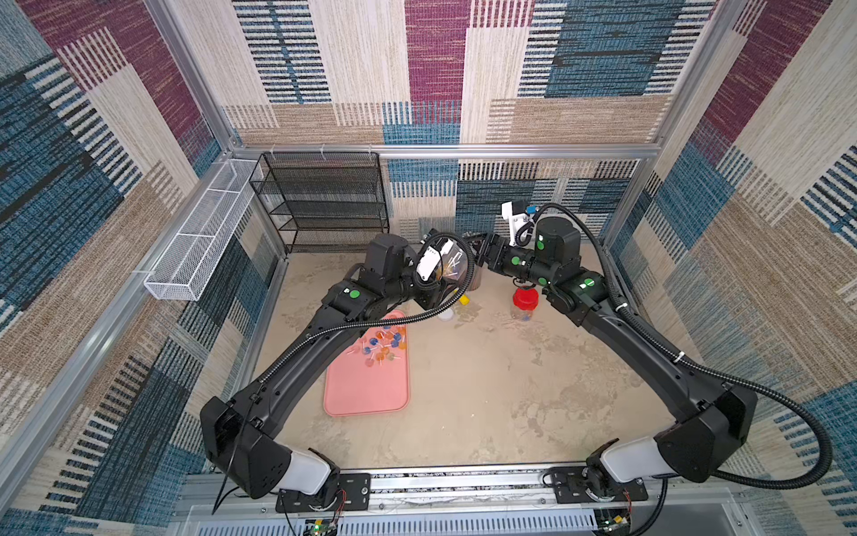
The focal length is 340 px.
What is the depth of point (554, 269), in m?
0.543
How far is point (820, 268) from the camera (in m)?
0.577
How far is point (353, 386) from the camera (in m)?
0.918
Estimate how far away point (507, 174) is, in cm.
106.3
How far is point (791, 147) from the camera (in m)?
0.615
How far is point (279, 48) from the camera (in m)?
0.767
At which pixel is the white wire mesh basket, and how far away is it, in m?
(180, 272), 0.714 m
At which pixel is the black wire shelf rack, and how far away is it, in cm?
(310, 198), 110.6 cm
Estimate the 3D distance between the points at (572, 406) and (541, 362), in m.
0.133
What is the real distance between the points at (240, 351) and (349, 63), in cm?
83.4
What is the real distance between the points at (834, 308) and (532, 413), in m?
0.587
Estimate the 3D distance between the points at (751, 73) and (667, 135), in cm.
23.4
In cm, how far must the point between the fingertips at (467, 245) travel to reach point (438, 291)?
13.6
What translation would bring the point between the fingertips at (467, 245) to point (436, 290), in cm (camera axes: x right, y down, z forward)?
-6.5, 9.2, -8.0
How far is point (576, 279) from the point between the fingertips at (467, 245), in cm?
24.0
